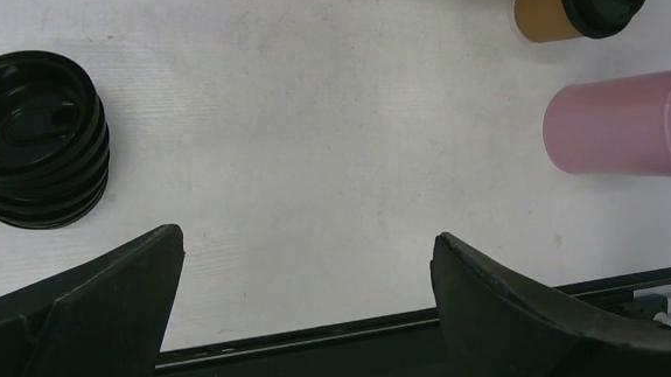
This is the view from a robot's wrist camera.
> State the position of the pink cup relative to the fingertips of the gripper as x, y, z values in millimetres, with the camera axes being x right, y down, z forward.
[297, -75, 282]
